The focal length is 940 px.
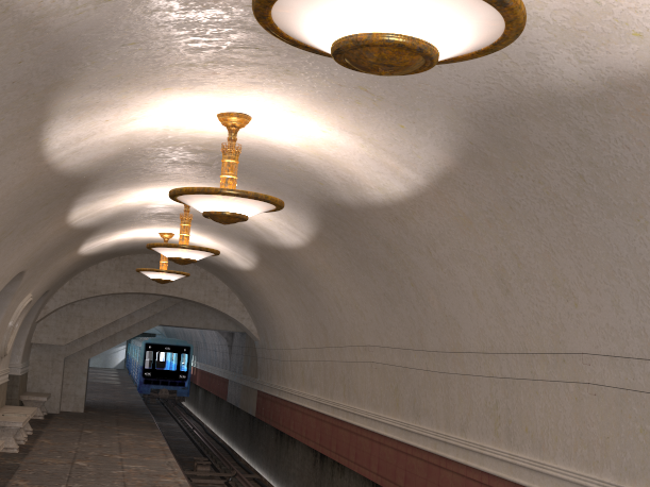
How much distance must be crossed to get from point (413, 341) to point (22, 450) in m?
7.71

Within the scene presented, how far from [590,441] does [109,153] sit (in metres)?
5.20

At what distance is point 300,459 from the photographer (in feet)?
59.5

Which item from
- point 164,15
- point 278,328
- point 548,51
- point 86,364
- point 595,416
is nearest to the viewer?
point 548,51

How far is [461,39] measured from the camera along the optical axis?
11.3ft

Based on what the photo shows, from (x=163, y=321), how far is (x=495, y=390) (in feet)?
54.4

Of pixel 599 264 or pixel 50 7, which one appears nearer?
pixel 50 7

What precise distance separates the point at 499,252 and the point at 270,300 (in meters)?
11.3

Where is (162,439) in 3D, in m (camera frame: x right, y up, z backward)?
(-3.30, -3.98, -18.90)

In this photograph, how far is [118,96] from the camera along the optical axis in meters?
7.13

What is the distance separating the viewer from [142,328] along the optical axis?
2444 centimetres

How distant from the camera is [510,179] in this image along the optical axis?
22.7ft

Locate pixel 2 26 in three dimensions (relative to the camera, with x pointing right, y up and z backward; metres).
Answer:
(-1.59, 1.07, -4.72)

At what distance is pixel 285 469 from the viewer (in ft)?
63.8

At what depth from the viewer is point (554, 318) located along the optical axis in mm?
7571

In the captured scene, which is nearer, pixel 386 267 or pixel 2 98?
pixel 2 98

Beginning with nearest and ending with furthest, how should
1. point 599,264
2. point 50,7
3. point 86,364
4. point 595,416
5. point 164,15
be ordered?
1. point 50,7
2. point 164,15
3. point 599,264
4. point 595,416
5. point 86,364

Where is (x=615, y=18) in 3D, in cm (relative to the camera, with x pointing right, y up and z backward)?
(139, 107, -460)

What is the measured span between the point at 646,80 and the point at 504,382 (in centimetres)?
451

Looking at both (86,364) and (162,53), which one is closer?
(162,53)

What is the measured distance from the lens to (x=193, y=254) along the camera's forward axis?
12.7m

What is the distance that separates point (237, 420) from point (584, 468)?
2031cm

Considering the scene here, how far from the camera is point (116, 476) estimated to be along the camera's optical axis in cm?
1335
